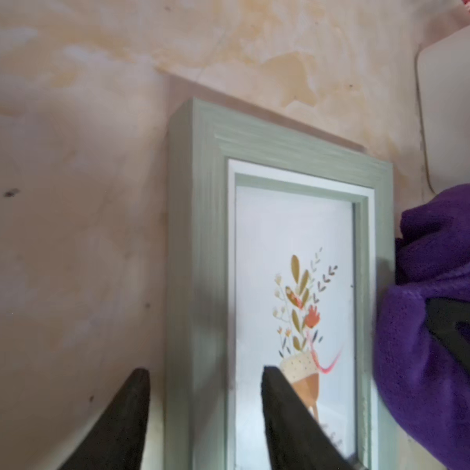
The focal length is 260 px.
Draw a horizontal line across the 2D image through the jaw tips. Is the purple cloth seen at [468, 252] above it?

yes

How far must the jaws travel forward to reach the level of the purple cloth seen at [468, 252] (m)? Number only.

0.063

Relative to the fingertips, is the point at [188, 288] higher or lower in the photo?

higher

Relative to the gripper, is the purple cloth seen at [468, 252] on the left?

no

